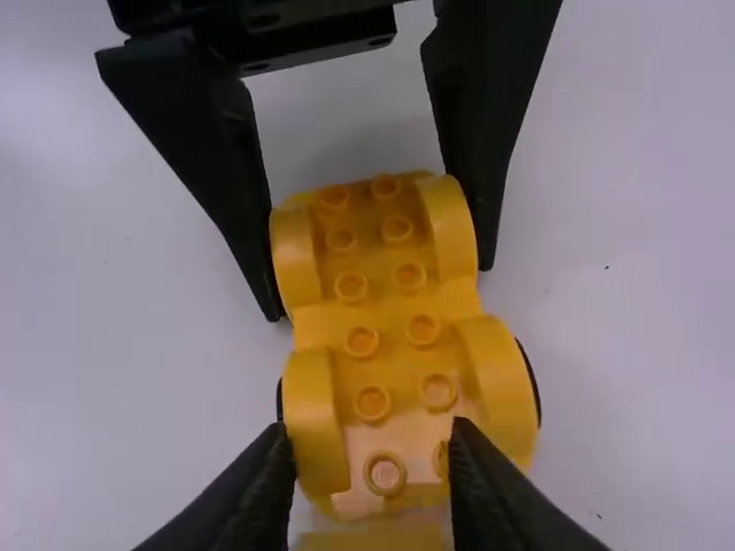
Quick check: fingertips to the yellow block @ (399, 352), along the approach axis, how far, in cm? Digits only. 2.5
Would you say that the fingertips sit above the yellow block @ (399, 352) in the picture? no
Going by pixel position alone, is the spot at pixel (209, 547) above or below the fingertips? below
